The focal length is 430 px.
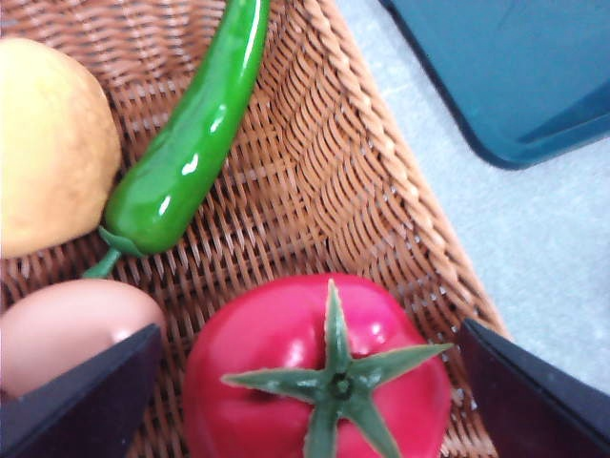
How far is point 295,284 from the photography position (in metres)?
0.136

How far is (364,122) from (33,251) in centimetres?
13.6

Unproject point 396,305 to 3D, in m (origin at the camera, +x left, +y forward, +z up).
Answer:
(-0.028, 0.142, -0.025)

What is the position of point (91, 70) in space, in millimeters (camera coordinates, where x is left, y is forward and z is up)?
(108, 214, 78)

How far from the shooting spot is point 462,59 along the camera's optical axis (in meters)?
0.259

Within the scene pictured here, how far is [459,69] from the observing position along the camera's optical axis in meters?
0.256

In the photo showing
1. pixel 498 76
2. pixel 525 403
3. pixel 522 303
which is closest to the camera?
pixel 525 403

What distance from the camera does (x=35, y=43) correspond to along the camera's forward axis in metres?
0.174

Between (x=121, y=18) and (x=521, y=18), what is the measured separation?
0.237 meters

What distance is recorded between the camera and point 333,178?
0.195m

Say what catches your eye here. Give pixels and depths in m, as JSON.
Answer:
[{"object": "green pepper", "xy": [191, 144], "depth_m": 0.187}, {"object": "tomato", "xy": [318, 369], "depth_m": 0.120}, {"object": "yellow fruit", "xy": [48, 144], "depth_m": 0.158}]

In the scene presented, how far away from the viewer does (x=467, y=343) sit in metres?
0.117

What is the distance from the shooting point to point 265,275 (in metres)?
0.203

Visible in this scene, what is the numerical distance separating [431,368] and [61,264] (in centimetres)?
16.4

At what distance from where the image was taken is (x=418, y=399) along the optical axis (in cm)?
12.3

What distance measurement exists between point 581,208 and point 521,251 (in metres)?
0.045

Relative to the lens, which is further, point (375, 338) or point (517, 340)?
point (517, 340)

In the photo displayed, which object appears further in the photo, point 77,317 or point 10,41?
point 10,41
